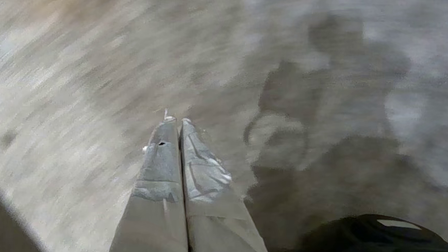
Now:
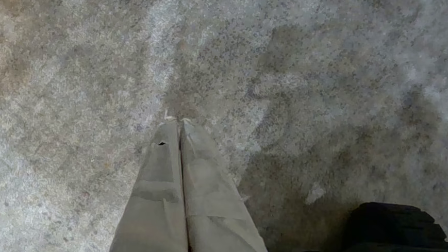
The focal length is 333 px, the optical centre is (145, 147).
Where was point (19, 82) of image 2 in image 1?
[104, 12]
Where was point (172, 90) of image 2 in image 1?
[258, 58]
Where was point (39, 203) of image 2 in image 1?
[90, 144]
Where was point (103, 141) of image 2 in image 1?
[173, 95]
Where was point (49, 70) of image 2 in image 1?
[139, 7]
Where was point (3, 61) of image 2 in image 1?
out of view
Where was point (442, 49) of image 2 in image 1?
out of view
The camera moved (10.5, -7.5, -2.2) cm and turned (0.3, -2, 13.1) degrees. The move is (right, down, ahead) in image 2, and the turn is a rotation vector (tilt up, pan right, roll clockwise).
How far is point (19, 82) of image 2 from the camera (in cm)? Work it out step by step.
Match in image 1: (104, 12)
Lens distortion: small
Without the rotation = (104, 12) rotated by (-0.3, 2, -13.1) degrees = (87, 26)
Parallax in x = 87 - 19 = 68 px
Pixels from centre = 87 - 145 = -58 px
Depth = (focal length * move right - pixels from centre * move ahead) / parallax = (333 * 10.5 - (-58) * (-2.2)) / 68 = (3496.5 - 127.6) / 68 = 3368.9 / 68 = 49.5 cm
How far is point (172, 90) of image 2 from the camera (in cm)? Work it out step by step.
Match in image 1: (258, 58)
Lens distortion: small
Without the rotation = (258, 58) rotated by (-0.3, 2, -13.1) degrees = (248, 34)
Parallax in x = 248 - 172 = 76 px
Pixels from centre = 248 - 145 = 103 px
Depth = (focal length * move right - pixels from centre * move ahead) / parallax = (333 * 10.5 - 103 * (-2.2)) / 76 = (3496.5 - (-226.6)) / 76 = 3723.1 / 76 = 49.0 cm
